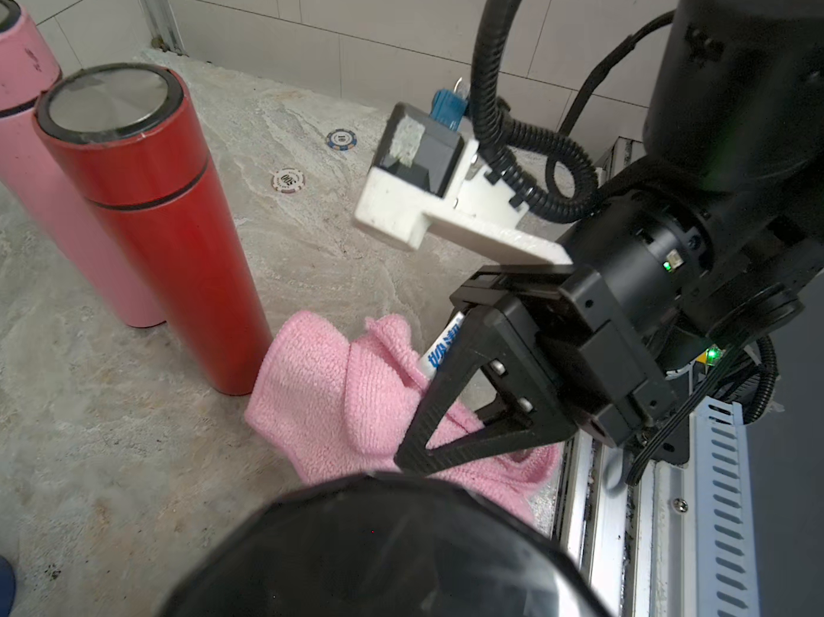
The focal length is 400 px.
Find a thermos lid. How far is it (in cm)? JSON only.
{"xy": [109, 102], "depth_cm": 16.8}
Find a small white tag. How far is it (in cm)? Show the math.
Pixel: (432, 358)
Edges: (423, 373), (456, 313)
Size in pixels = √((456 - 423)² + (373 - 313)²) = 68 px
Physical size ≈ 3.0 cm
Distance = focal length × physical size / size in pixels = 400 × 3.0 / 68 = 17.6 cm
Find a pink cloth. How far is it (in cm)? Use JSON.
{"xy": [338, 392], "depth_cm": 18.5}
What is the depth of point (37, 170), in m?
0.236
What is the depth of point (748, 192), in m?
0.159
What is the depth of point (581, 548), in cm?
29.2
